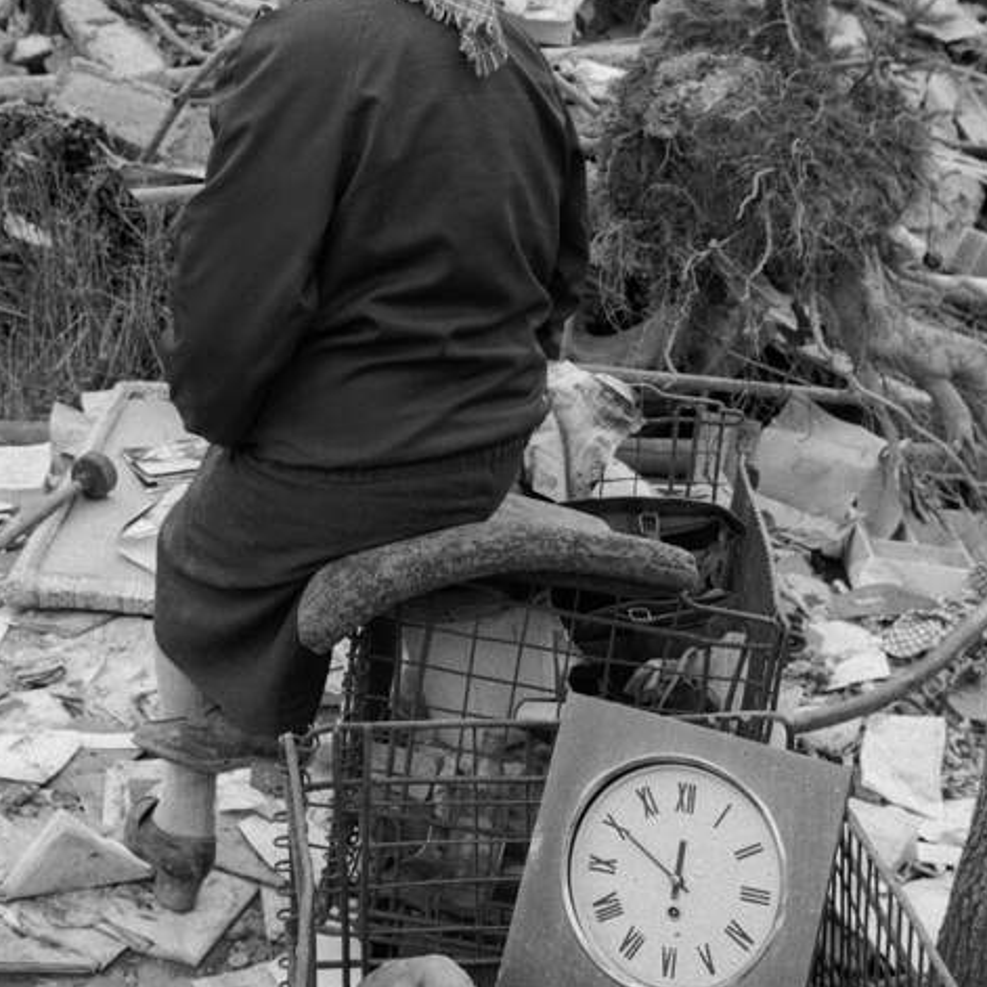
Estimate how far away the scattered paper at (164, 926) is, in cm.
313.1
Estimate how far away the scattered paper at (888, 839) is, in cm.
343.6
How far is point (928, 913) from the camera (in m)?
3.188
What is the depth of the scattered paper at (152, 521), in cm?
474.6
